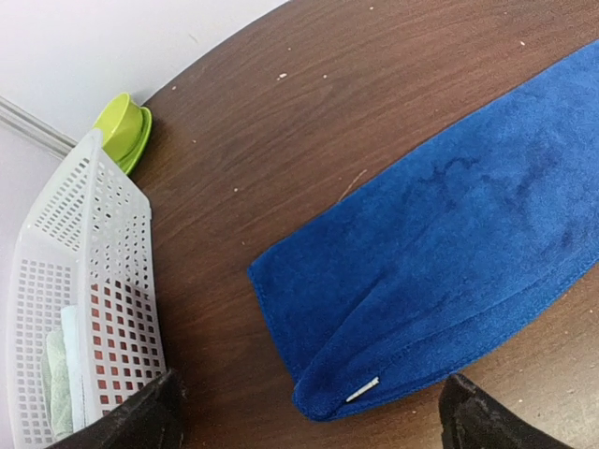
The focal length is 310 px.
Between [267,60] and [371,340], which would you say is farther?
[267,60]

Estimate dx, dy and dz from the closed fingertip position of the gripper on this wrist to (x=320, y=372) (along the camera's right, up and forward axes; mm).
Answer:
(7, -37, 98)

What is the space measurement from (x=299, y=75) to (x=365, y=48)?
0.250ft

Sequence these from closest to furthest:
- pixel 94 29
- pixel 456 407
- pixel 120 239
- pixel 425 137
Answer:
pixel 456 407, pixel 425 137, pixel 120 239, pixel 94 29

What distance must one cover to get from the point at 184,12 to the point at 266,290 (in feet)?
1.356

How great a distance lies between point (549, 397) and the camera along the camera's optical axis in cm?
13.4

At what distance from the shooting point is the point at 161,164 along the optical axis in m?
0.362

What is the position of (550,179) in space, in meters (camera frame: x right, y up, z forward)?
(0.166, 0.037, 0.169)

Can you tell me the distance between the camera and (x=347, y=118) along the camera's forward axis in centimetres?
26.1

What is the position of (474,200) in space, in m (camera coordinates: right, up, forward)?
(0.111, 0.022, 0.188)

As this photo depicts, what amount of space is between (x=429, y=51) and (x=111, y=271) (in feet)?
1.126

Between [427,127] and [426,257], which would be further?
[427,127]

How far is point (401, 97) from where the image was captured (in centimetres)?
24.5

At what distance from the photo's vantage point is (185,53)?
0.415 metres

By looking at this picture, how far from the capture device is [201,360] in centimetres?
24.5

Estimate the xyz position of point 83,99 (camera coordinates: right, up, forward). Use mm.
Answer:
(-382, 230, 412)

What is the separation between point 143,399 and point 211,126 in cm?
32.4

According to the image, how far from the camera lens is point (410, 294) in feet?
0.618

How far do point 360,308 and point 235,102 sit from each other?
0.891 feet

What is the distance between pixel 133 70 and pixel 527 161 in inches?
20.99

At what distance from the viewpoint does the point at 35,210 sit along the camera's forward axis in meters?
0.312

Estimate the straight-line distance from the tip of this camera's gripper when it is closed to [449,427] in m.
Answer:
0.047

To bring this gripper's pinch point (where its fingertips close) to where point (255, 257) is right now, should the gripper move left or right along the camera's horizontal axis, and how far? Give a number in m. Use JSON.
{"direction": "left", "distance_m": 0.044}

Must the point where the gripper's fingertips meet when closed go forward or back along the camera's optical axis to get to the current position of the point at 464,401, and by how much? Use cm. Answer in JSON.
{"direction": "back", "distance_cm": 1.8}

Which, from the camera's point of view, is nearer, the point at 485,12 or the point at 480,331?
the point at 480,331

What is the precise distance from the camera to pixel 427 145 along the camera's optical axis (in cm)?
21.4

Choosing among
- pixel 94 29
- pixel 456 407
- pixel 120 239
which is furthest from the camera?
pixel 94 29
